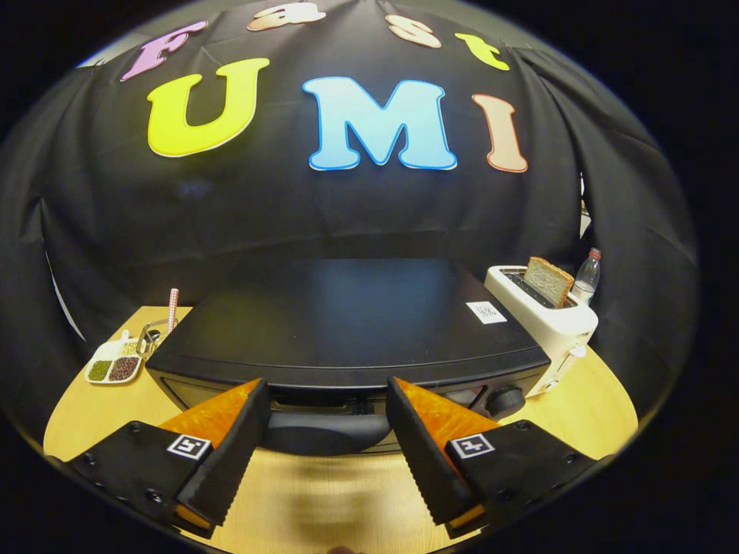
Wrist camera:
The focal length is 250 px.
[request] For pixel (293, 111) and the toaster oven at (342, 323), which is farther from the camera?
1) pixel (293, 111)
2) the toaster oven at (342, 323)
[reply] 1
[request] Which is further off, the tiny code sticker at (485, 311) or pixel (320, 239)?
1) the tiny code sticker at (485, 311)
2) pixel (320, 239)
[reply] 2
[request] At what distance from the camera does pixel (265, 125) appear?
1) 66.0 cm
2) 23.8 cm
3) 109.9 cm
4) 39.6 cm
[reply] 4
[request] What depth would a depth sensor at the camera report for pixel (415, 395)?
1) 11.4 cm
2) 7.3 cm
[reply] 1
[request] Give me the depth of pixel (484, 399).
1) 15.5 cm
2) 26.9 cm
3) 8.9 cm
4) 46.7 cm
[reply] 1
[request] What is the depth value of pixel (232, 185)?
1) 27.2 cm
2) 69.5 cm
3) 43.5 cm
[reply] 3
